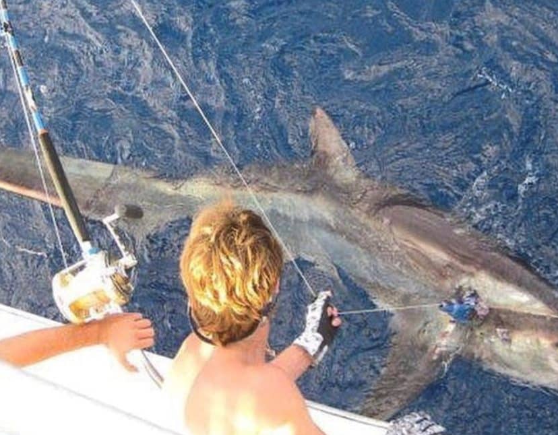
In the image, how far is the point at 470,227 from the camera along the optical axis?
420cm

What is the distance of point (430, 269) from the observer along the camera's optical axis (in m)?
4.11

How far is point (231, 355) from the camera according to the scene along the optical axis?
7.42 feet

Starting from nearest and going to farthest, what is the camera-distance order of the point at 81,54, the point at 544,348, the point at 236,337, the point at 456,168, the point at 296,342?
the point at 236,337, the point at 296,342, the point at 544,348, the point at 456,168, the point at 81,54

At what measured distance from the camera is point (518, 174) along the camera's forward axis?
14.2ft

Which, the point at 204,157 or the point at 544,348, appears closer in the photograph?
the point at 544,348

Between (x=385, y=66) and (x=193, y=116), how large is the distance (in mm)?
1046

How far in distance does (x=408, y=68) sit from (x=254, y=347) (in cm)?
282

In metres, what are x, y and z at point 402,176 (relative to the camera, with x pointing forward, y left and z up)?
(4.46, -0.59, 0.20)

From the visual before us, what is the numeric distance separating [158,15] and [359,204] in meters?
1.83

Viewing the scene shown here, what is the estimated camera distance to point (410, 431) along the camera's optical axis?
2522 millimetres

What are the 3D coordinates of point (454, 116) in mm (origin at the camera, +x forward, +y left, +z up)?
(4565, -859, 493)

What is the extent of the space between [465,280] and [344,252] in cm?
59

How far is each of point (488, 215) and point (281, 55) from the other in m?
1.50

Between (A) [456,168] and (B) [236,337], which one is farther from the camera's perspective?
(A) [456,168]

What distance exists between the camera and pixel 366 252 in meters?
4.27

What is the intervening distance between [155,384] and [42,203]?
228 cm

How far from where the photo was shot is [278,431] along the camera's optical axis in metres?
2.23

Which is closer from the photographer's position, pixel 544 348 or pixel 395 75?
pixel 544 348

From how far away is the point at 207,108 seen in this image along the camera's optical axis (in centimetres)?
497

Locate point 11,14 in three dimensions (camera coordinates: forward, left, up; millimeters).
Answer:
(5605, 1603, 1216)

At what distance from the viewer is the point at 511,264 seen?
13.0ft

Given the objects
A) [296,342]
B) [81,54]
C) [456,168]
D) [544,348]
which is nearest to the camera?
[296,342]
